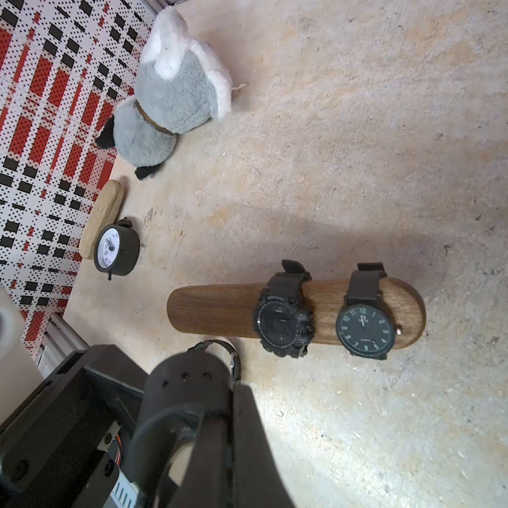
> Is the chunky watch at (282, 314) narrow enough for gripper fingers that max out at 9.1 cm? Format: JSON
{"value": true}
> The brown wooden stand at (205, 309) stays put; if you carried the chunky watch there, would you move it right or left across the image? Format: JSON
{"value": "left"}
